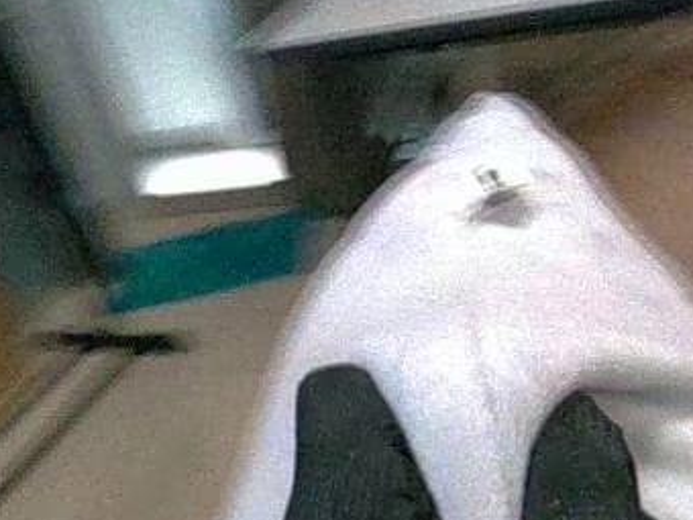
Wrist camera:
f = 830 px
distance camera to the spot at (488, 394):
7 cm
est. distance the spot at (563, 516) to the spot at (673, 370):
5 cm
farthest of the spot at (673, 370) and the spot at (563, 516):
the spot at (673, 370)
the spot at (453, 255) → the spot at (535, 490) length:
6 cm
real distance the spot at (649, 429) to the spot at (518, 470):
4 cm
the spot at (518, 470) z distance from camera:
7 cm
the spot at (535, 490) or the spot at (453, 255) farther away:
the spot at (453, 255)
